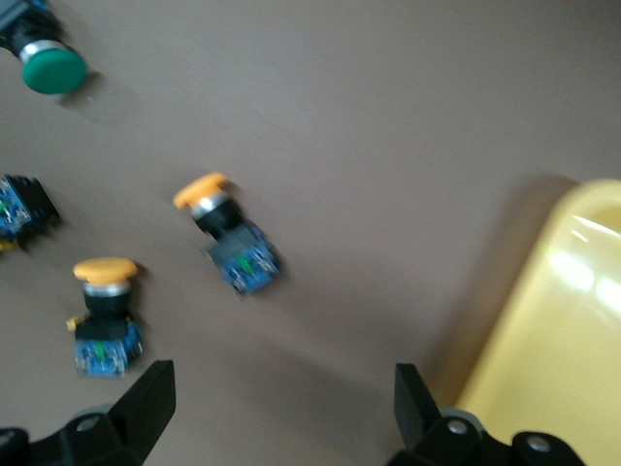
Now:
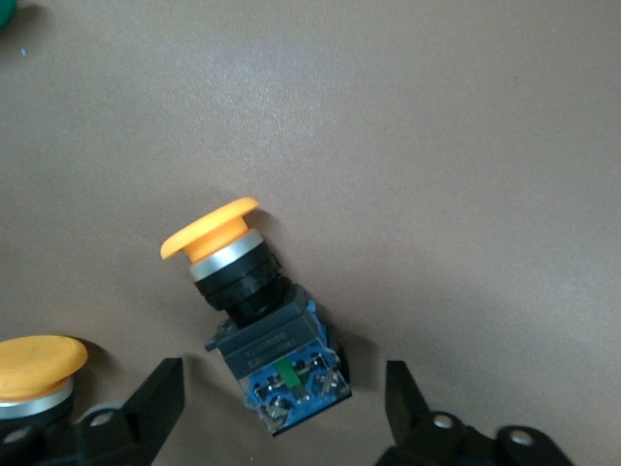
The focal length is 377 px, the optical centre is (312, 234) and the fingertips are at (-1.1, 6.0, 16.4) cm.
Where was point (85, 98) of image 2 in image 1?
[127, 123]
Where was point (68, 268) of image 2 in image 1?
[121, 220]
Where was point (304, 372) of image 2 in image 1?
[252, 262]
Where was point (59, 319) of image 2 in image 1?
[118, 250]
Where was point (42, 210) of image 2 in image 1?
[103, 187]
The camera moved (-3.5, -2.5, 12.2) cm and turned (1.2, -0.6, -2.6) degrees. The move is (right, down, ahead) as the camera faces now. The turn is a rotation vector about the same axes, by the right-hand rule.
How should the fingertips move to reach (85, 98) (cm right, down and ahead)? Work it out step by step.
Match in image 1: (127, 123)
Lens distortion: small
Corrected for the turn = (127, 123) rotated by (-1.2, 0.6, 2.6) degrees = (138, 124)
Shift in x = 138 - 85 = 53 px
Pixels from centre = 138 - 312 = -174 px
Depth = (focal length * move right - pixels from centre * move ahead) / shift = (377 * (-3.5) - (-174) * 12.2) / 53 = (-1319.5 - (-2122.8)) / 53 = 803.3 / 53 = 15.2 cm
Right of the camera = (x - centre x) * depth / focal length = (85 - 312) * 15.2 / 377 = -9.2 cm
Down from the camera = (y - centre y) * depth / focal length = (98 - 234) * 15.2 / 377 = -5.5 cm
Offset = (right, down, depth) - fingertips = (-9.2, -5.5, 15.2) - (-1.1, 6.0, 16.4) = (-8.1, -11.5, -1.2) cm
Between the fingers? no
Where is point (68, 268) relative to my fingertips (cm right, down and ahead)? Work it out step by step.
Match in image 1: (121, 220)
Lens distortion: small
Corrected for the turn = (121, 220) rotated by (-1.2, 0.6, 2.6) degrees = (127, 219)
Shift in x = 127 - 68 = 59 px
Pixels from centre = 127 - 312 = -185 px
Depth = (focal length * move right - pixels from centre * move ahead) / shift = (377 * (-3.5) - (-185) * 12.2) / 59 = (-1319.5 - (-2257)) / 59 = 937.5 / 59 = 15.9 cm
Right of the camera = (x - centre x) * depth / focal length = (68 - 312) * 15.9 / 377 = -10.3 cm
Down from the camera = (y - centre y) * depth / focal length = (268 - 234) * 15.9 / 377 = 1.4 cm
Offset = (right, down, depth) - fingertips = (-10.3, 1.4, 15.9) - (-1.1, 6.0, 16.4) = (-9.2, -4.6, -0.5) cm
Between the fingers? no
